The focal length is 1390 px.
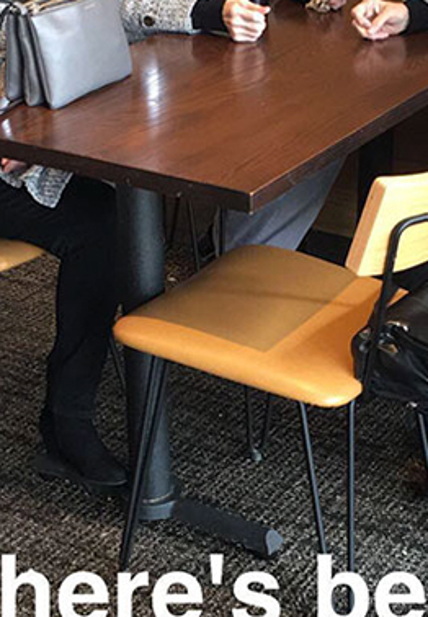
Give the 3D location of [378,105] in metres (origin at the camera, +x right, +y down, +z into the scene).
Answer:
(0.27, -0.33, 2.25)

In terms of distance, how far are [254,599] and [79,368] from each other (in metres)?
0.55

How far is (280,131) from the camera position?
6.91 feet

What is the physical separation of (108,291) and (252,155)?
0.61 metres

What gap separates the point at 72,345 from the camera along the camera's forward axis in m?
2.54

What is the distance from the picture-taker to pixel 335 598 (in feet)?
7.41

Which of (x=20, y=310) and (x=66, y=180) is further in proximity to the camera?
(x=20, y=310)

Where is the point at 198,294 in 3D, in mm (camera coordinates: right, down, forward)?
(-25, -23, 2255)

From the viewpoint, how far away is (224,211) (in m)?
2.86

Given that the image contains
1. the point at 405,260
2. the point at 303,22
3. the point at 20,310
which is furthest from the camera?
the point at 20,310

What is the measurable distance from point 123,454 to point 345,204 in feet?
3.03

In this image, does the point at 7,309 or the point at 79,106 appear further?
the point at 7,309

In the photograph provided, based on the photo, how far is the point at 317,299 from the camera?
7.35ft

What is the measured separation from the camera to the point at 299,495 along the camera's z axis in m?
2.55

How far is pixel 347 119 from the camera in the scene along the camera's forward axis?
85.4 inches

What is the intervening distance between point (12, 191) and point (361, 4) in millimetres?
766

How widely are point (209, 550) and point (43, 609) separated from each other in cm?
30

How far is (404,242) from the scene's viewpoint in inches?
75.0

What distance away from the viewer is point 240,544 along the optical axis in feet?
7.85

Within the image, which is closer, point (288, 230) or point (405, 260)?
point (405, 260)

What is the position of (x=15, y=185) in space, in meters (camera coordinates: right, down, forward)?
(-0.35, -0.22, 2.46)

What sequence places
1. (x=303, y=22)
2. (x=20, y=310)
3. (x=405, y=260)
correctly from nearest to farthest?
1. (x=405, y=260)
2. (x=303, y=22)
3. (x=20, y=310)

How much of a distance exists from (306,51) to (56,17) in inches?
22.2
